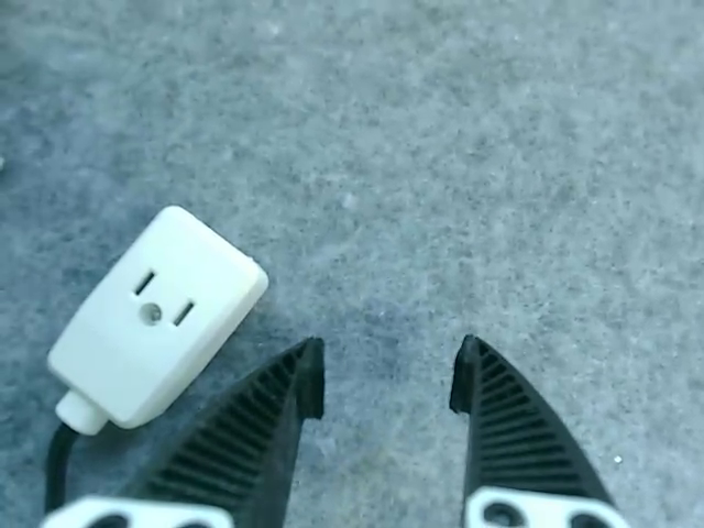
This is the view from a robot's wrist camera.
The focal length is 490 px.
Along the camera's viewing axis, the face-up socket at pixel (153, 315) is 12.2 cm out.
The spot at pixel (8, 63) has a depth from the camera of 14.2 cm.
The distance from the camera to the spot at pixel (154, 288) is 11.9 cm.
The 3D distance between the spot at pixel (518, 230) and the face-up socket at pixel (153, 315) comes to 10.4 cm.
The camera is separated from the spot at pixel (638, 220) by 15.3 cm.
